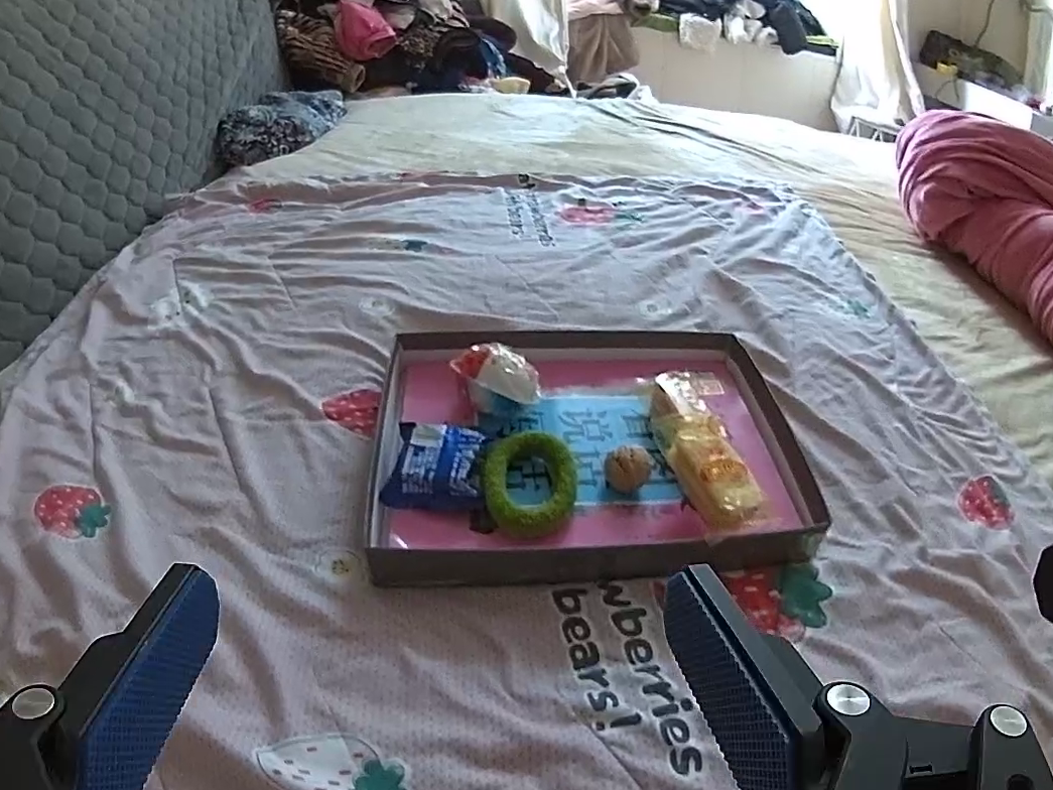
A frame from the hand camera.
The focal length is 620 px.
Q1. From the camera's view, to reach the grey quilted headboard at (0, 71), which way must the blue snack packet at (436, 467) travel horizontally?
A1. left

Q2. Is the blue snack packet at (436, 467) narrow enough to fit between gripper fingers opened all the way to 3 centimetres? (Y/N)
A2. N

Q3. Vertically in the image, from the blue snack packet at (436, 467) to the grey quilted headboard at (0, 71): up or down?
A3. up

